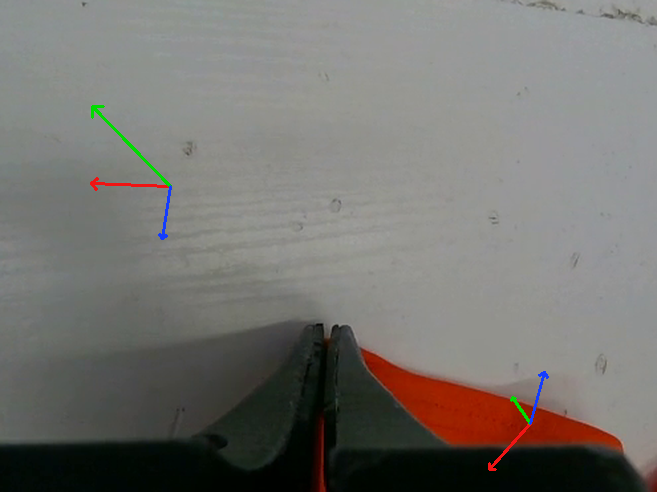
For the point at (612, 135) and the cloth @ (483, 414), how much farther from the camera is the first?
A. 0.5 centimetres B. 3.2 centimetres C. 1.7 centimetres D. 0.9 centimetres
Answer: B.
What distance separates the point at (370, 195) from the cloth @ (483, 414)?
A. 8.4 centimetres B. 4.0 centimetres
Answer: A.
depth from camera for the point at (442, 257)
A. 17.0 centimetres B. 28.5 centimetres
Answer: A.
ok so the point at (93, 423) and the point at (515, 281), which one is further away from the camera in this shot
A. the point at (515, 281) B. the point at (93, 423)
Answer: A.
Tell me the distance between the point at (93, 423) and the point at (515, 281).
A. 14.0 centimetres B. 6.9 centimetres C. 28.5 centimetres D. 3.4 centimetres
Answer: A.
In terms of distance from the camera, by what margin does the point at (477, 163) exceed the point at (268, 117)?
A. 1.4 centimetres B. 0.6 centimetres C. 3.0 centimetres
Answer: C.
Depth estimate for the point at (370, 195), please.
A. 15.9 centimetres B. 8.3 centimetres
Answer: A.
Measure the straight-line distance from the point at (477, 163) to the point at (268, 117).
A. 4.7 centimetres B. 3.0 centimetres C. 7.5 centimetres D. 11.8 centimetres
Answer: C.
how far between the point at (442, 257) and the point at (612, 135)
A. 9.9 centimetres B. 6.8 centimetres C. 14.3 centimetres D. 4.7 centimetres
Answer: A.
